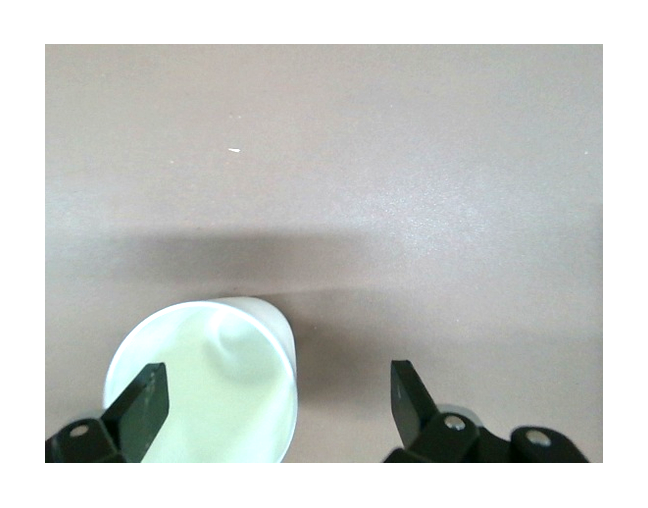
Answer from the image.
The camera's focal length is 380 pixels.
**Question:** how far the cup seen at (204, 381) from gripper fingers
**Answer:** 65 millimetres

